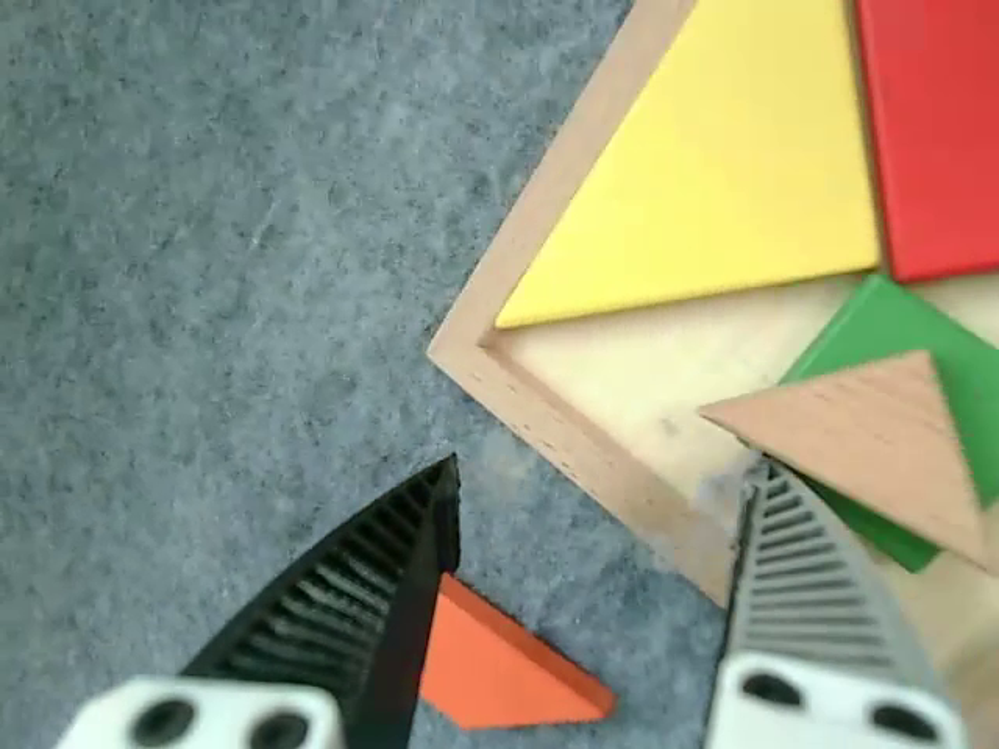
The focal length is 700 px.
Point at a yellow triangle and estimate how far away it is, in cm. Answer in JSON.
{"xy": [729, 183], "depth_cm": 12.1}
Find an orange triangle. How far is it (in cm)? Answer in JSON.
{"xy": [490, 674], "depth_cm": 15.2}
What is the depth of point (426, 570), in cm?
11.1
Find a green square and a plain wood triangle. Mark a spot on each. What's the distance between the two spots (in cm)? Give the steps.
Green square: pixel (882, 320), depth ≈ 11.3 cm
Plain wood triangle: pixel (868, 429), depth ≈ 10.5 cm
Offset in the image plane ≈ 1.8 cm
Depth offset = 11.3 - 10.5 = 0.8 cm
Total distance = sqrt(offset in the image plane^2 + depth offset^2) = sqrt(1.8^2 + 0.8^2) = 2.0 cm
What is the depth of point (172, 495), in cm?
20.1
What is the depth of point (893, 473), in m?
0.103
